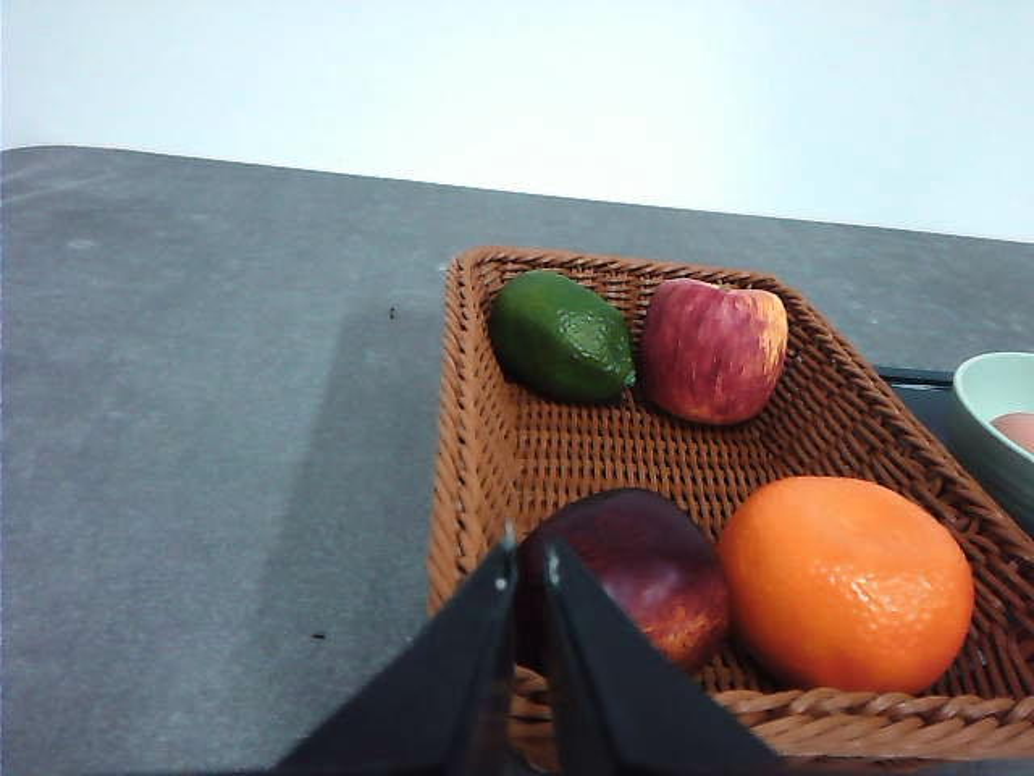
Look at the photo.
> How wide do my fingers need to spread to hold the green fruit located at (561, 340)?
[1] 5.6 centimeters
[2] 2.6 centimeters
[1]
